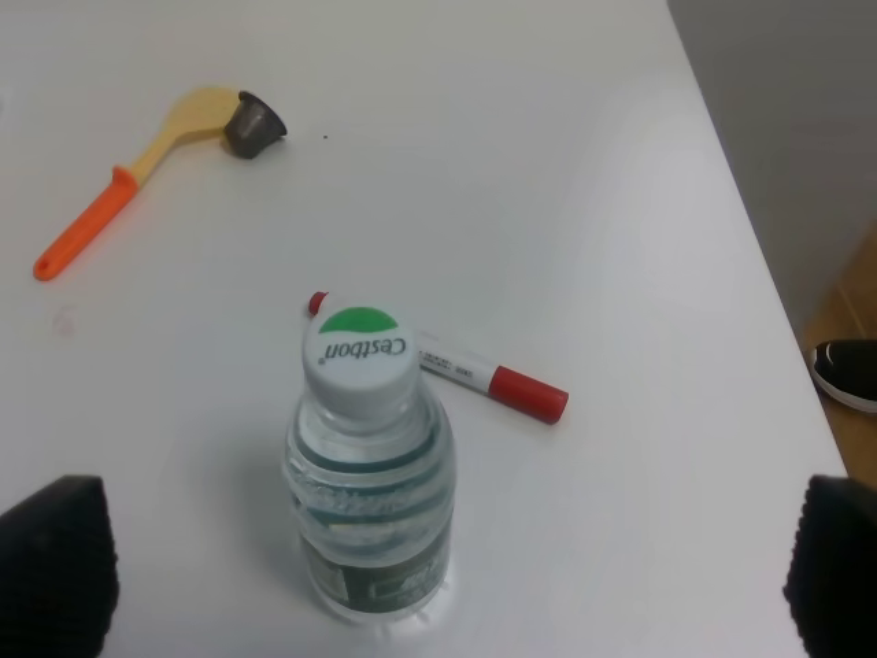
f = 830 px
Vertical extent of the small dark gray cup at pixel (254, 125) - 3.4 cm
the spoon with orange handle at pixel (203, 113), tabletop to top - 1.8 cm
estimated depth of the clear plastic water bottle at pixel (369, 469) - 24.9 cm
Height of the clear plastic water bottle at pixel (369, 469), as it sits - 17.8 cm
